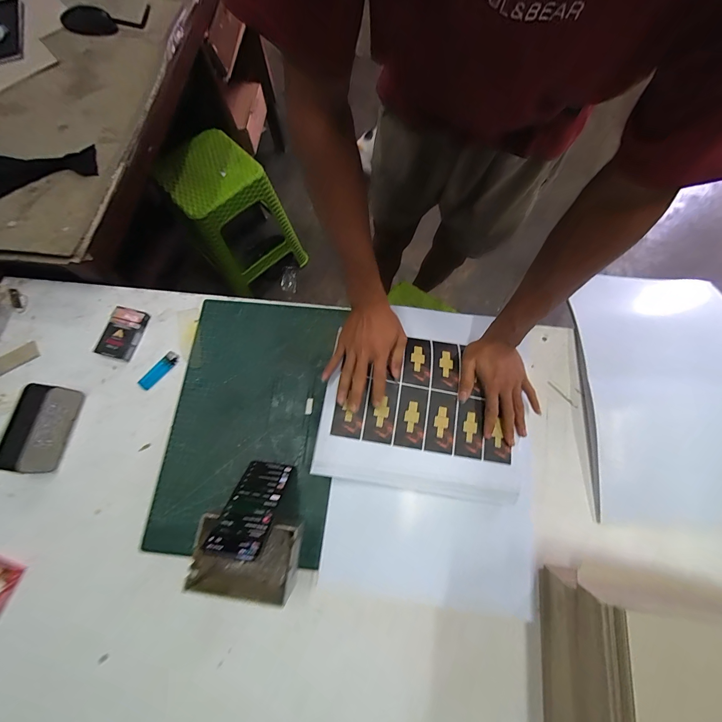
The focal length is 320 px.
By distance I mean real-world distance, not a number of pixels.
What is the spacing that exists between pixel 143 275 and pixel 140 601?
115.5 cm

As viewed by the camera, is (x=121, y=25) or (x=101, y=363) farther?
(x=121, y=25)

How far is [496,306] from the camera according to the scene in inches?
55.20

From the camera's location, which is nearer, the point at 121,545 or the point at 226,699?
the point at 226,699

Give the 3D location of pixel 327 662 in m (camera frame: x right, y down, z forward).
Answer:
(-0.050, 0.446, 0.476)

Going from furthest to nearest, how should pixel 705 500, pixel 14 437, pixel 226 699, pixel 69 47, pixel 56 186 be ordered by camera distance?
pixel 69 47, pixel 56 186, pixel 705 500, pixel 14 437, pixel 226 699

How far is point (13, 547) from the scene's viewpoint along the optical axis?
52.5 centimetres

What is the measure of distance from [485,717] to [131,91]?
132.6cm

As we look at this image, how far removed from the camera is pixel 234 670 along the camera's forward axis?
47.1 cm

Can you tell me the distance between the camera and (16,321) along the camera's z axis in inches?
26.43

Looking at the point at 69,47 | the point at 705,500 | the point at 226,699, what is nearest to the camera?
the point at 226,699

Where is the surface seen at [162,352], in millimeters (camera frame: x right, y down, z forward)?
(-381, -16, 616)

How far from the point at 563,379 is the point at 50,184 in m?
1.094

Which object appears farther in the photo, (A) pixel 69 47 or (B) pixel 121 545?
(A) pixel 69 47

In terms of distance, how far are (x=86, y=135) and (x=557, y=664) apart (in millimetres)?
1264

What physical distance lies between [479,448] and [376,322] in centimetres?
25.9

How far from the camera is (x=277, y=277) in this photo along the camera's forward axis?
1.447m

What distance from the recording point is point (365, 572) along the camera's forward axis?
517 mm

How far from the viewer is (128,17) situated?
0.766 metres

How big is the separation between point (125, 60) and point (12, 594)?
3.540ft

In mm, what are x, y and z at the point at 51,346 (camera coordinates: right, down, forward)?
(-611, -29, 636)

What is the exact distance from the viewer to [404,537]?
21.06 inches

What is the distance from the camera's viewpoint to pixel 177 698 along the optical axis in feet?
1.519
